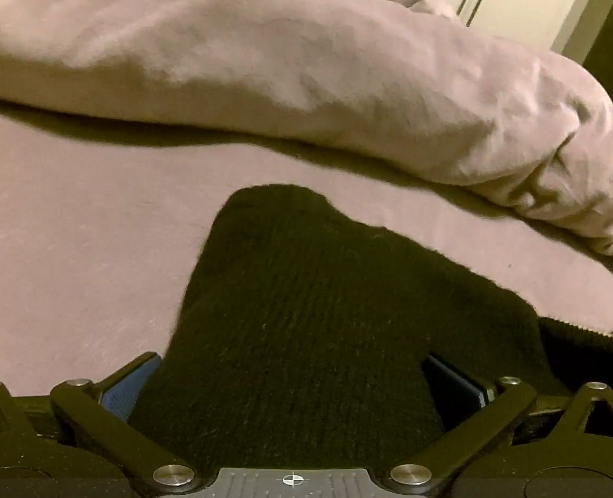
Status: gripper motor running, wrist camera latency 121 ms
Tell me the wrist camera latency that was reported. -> The reported wrist camera latency is 121 ms.
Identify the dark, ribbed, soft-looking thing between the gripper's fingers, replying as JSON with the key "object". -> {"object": "black knitted garment"}
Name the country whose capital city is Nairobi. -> Nairobi is the capital of Kenya.
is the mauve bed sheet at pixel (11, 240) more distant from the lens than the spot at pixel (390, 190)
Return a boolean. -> false
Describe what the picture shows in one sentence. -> A gripper is positioned over a black knitted garment lying on a pinkish bed, with bunched-up bedding of a similar colour behind it.
